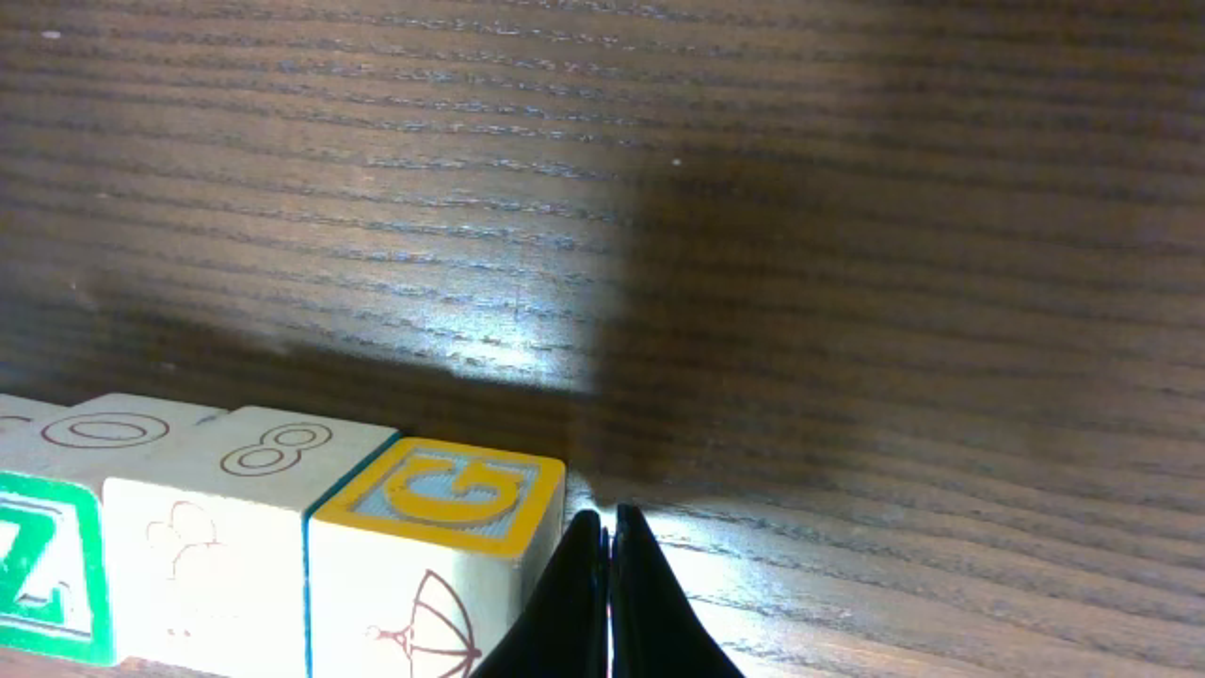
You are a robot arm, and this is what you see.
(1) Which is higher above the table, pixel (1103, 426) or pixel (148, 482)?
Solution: Pixel (148, 482)
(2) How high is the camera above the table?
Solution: 9.6 cm
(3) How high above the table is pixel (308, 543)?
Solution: 3.0 cm
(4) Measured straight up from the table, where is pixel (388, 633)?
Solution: 3.0 cm
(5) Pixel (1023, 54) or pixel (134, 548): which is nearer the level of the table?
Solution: Pixel (1023, 54)
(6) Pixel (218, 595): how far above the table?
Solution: 3.0 cm
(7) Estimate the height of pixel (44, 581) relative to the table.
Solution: 3.0 cm
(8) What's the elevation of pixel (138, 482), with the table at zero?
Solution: 2.9 cm
